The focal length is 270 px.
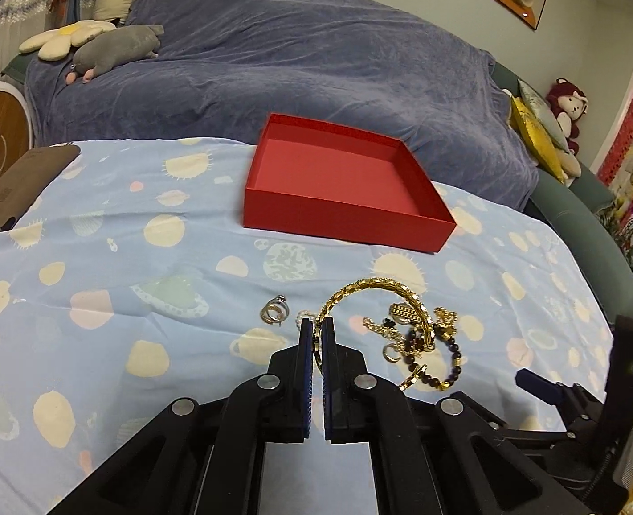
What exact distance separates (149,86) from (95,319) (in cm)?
82.7

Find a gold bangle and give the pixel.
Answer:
(373, 283)

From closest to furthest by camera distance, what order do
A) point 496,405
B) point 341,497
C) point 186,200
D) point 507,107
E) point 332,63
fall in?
1. point 341,497
2. point 496,405
3. point 186,200
4. point 332,63
5. point 507,107

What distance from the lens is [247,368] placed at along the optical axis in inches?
7.28

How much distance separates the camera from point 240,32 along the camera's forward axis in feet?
2.797

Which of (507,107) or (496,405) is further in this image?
(507,107)

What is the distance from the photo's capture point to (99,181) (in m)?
0.275

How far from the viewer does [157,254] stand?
0.231 metres

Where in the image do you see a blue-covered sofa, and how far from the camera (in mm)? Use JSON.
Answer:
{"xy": [318, 58], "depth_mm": 932}

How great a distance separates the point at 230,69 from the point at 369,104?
51.5 cm

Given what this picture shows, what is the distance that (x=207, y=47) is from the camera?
86.6 cm

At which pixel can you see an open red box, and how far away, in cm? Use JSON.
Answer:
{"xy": [341, 183], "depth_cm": 38.9}

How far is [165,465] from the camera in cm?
4.3

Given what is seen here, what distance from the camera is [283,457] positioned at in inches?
5.77

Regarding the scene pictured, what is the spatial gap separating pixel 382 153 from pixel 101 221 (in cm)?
45.0

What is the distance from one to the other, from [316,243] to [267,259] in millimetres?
58

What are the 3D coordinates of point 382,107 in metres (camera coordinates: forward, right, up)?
(0.806, 0.219, 0.499)

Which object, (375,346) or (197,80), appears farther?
(197,80)

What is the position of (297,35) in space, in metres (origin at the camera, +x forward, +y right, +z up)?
(0.883, -0.082, 0.929)

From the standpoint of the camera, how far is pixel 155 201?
276 mm
